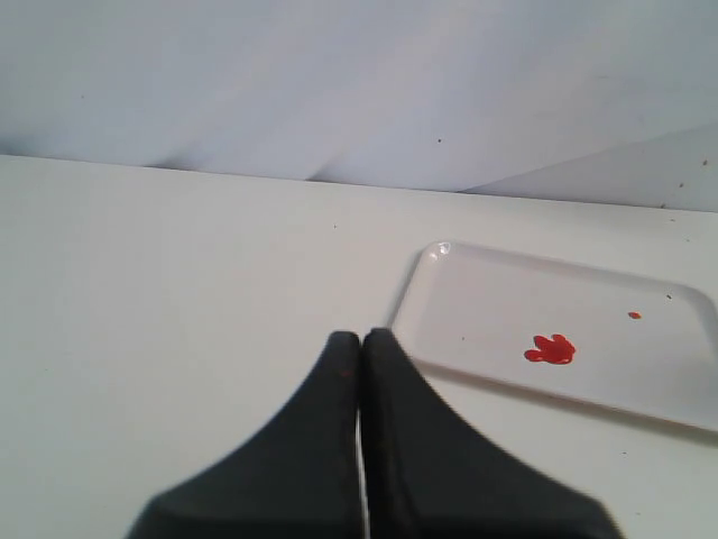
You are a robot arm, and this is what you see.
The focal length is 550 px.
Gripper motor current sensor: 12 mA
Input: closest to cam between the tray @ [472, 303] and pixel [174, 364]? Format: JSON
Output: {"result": "pixel [174, 364]"}
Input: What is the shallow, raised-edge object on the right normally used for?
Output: Holding or carrying things
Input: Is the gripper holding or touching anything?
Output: No, the gripper doesn't appear to be holding or touching anything.
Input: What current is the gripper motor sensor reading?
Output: 12 mA
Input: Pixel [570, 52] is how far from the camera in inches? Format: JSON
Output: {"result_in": 21.4}
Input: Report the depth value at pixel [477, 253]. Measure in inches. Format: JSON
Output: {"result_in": 21.3}
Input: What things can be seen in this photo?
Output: A white tray with red blobs on it, a pale table surface, a plain light background and dark gripper fingers.
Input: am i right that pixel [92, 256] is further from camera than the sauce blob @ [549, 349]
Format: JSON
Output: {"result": true}
